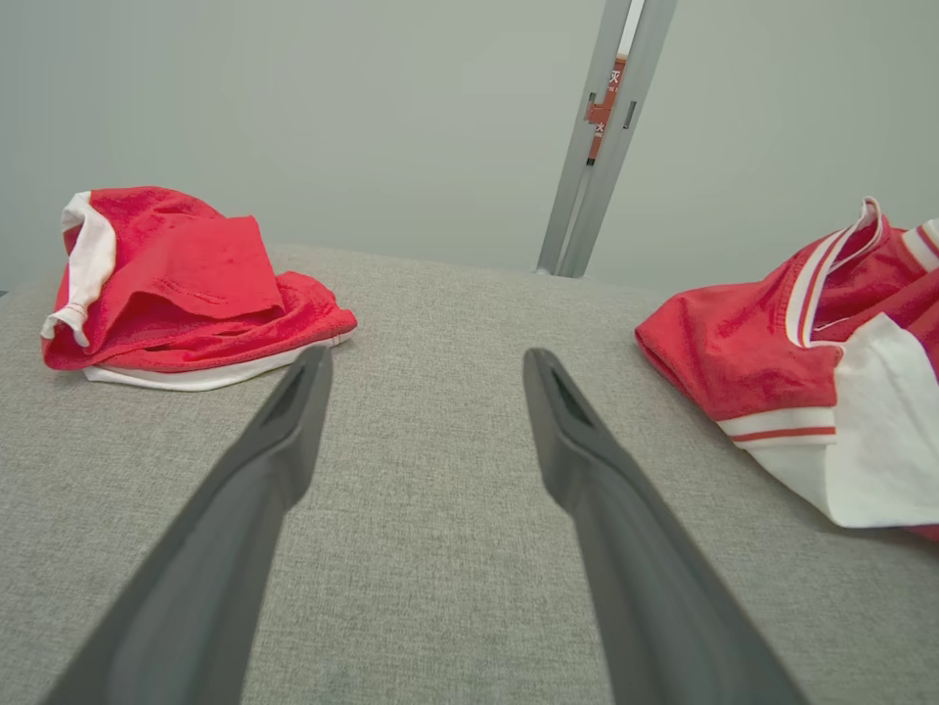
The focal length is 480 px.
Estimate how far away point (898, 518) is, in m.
0.22
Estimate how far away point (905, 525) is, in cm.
21.9
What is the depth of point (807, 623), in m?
0.19
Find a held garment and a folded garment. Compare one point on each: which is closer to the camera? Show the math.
Held garment: at (862, 393), depth ≈ 24.5 cm
Folded garment: at (177, 285), depth ≈ 27.9 cm
Comparison: 24.5 < 27.9
Answer: held garment
